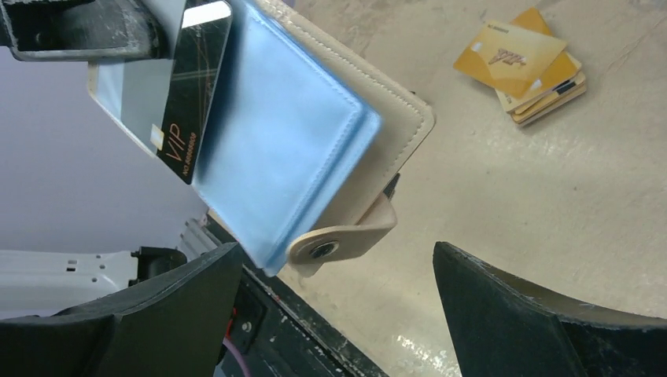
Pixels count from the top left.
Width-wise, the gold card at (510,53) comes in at 6 centimetres.
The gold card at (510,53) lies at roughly 29 centimetres from the camera.
